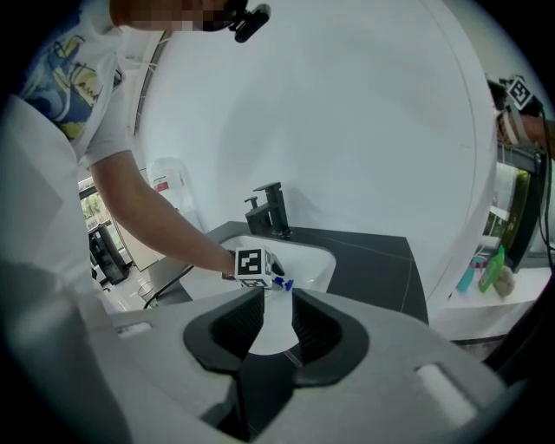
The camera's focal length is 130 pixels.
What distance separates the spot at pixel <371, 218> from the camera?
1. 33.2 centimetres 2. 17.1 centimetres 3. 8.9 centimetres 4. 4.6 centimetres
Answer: 1
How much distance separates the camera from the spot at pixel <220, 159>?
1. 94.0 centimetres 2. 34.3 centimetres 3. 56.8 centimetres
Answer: 3
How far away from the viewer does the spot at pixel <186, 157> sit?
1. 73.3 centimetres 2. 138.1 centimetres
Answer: 1
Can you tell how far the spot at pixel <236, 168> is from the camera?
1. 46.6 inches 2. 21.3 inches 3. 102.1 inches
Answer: 2
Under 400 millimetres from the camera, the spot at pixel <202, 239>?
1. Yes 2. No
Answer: 1
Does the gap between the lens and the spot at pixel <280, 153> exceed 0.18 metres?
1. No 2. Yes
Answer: 2
